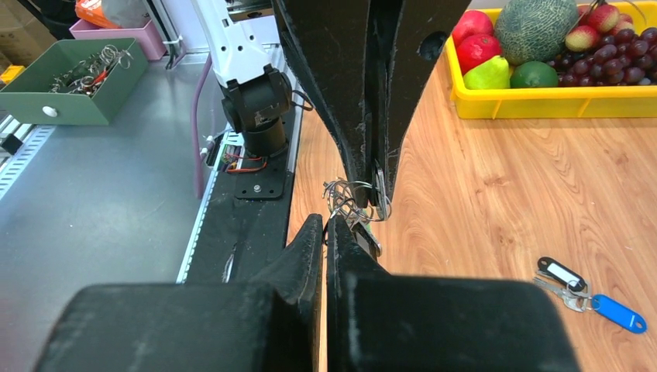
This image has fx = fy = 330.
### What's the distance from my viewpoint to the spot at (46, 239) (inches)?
The depth of the spot at (46, 239) is 18.4 inches.

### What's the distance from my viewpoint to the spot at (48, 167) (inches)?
The depth of the spot at (48, 167) is 22.0 inches.

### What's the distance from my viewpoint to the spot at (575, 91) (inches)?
The depth of the spot at (575, 91) is 18.2 inches.

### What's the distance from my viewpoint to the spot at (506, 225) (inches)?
The depth of the spot at (506, 225) is 16.4 inches.

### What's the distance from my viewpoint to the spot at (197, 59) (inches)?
The depth of the spot at (197, 59) is 28.1 inches.

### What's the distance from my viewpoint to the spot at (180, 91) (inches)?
The depth of the spot at (180, 91) is 25.7 inches.

